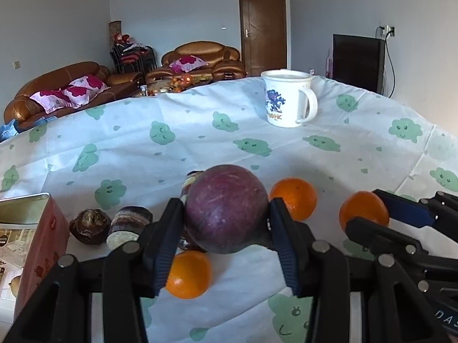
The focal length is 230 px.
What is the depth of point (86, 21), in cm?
296.4
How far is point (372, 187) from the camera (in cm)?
24.3
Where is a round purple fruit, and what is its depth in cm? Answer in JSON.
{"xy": [226, 208], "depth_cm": 10.3}
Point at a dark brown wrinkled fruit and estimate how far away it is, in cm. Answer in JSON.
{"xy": [89, 224], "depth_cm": 18.3}
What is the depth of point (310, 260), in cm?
7.3
